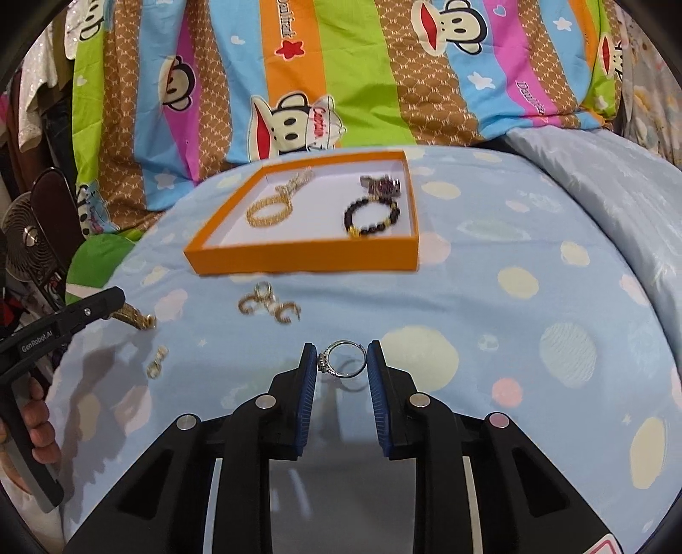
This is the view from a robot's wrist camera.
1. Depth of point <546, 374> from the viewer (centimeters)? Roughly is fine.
Close to 12cm.
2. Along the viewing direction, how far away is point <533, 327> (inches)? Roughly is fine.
I'd estimate 6in.
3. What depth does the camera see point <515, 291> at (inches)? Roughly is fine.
Roughly 6in.
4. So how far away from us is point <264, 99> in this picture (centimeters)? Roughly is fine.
The camera is 44cm from point <264, 99>.
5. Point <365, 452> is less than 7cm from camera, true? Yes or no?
no
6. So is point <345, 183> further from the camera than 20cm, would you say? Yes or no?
yes
